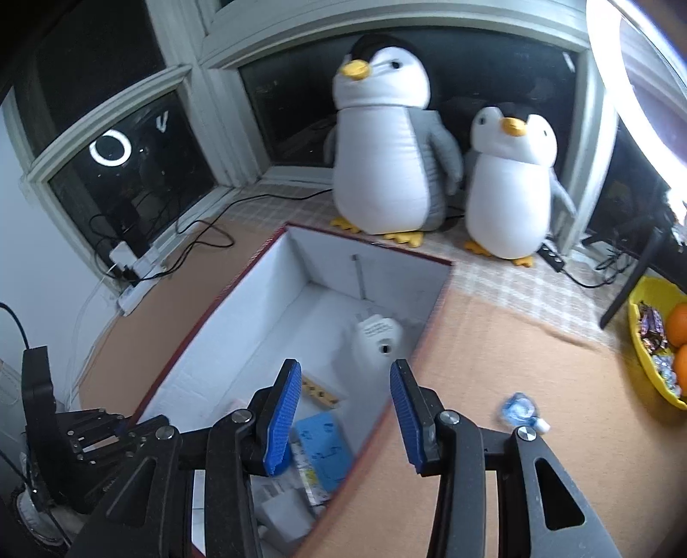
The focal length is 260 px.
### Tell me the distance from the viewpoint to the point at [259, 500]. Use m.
around 0.201 metres

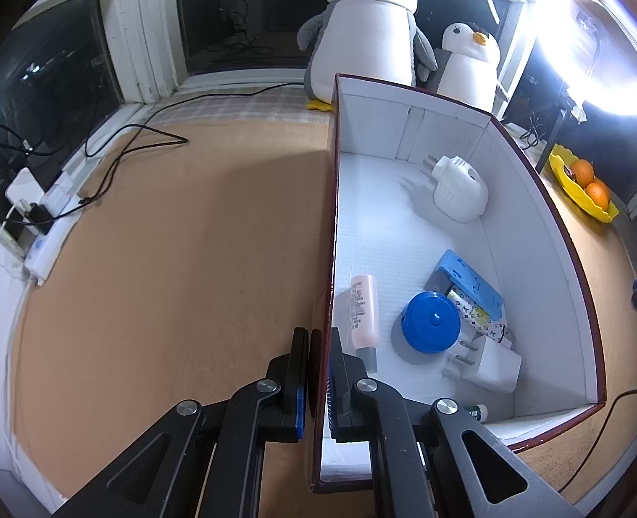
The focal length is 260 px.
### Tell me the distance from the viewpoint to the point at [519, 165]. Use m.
around 0.182 metres

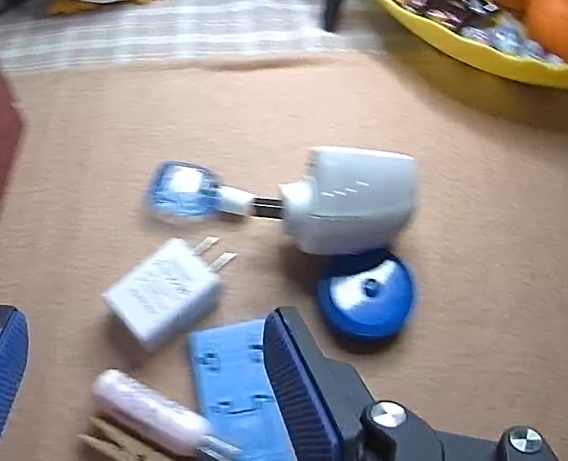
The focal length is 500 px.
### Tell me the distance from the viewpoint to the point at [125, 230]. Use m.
around 0.268 metres

